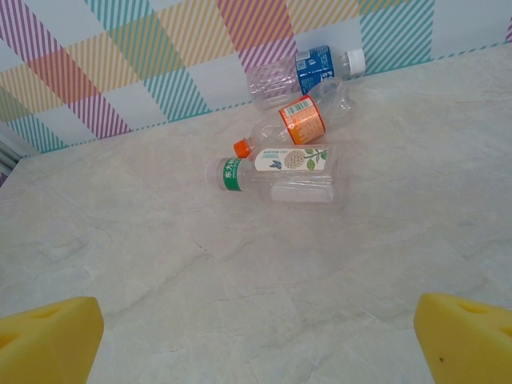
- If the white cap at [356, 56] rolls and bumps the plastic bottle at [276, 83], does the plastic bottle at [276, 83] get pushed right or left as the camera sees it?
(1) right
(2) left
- 2
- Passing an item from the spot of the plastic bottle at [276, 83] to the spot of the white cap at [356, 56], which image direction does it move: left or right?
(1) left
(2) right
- 2
